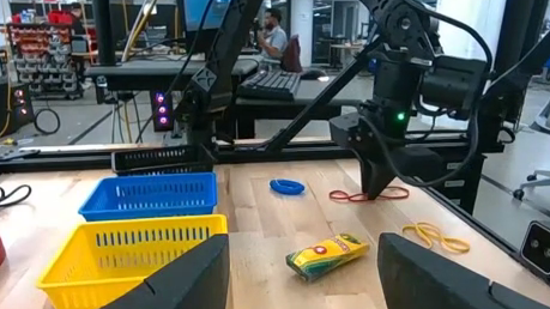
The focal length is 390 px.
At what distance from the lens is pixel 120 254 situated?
39.4cm

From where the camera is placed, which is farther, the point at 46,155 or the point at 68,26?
the point at 68,26

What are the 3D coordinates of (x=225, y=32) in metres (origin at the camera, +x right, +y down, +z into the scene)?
(-0.081, -0.199, 0.652)

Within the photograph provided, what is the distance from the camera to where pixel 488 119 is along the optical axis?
2.657ft

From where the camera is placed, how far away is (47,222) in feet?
1.70

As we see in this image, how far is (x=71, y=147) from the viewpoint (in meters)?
0.81

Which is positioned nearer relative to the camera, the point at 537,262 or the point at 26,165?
the point at 537,262

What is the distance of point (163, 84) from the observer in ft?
3.79

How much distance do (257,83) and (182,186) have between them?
25.49 inches

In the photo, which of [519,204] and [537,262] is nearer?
[537,262]

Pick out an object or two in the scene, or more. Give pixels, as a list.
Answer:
- band (397, 193)

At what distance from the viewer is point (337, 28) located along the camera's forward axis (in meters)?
4.03

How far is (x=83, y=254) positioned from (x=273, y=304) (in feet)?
0.63

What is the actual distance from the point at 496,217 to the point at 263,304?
242.0 cm

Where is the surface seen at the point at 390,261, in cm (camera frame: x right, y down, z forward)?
(2.9, 2.7, 9.7)

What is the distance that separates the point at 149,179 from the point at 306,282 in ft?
0.87

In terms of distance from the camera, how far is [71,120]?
485.1 cm

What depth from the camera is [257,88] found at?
109.7 centimetres
